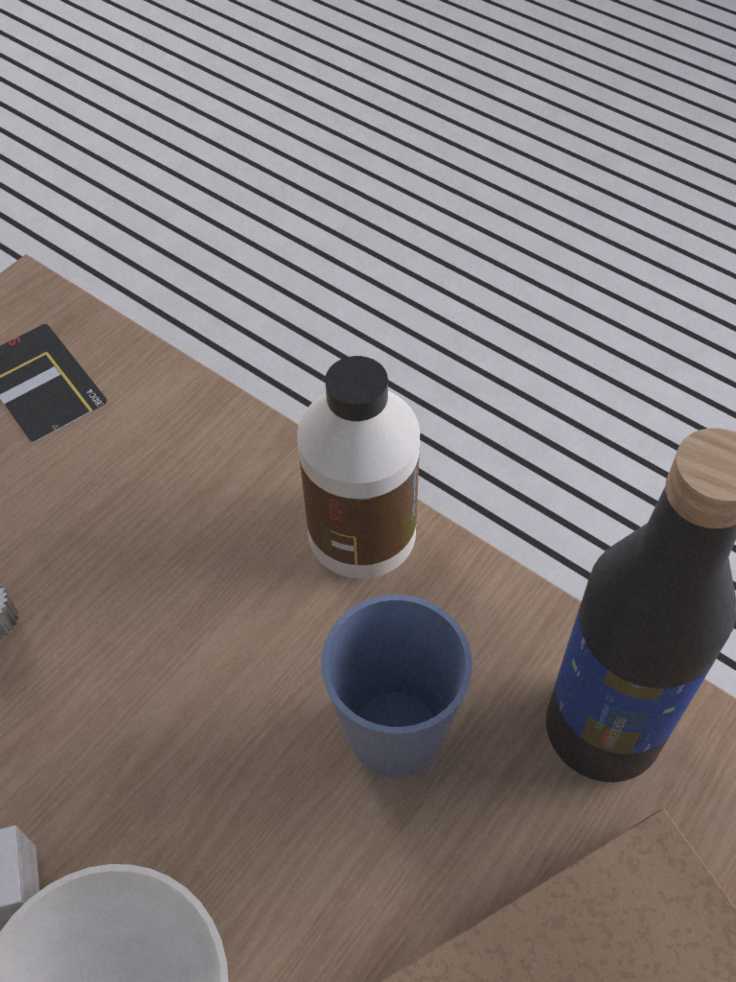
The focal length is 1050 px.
Is the card at (44, 384) or is the surface at (302, 102) the farther one from the camera? Answer in JSON. -> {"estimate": "surface at (302, 102)"}
Looking at this photo, what's the depth of the cup at (396, 680)? Use millimeters. Answer in JSON. -> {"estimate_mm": 542}
Length of the straight line joining the surface at (697, 701) and the card at (44, 384)? Use millimeters. Answer in JSON. -> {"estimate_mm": 439}
Say the depth of the surface at (614, 961). Use millimeters. Answer in JSON. -> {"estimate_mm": 454}
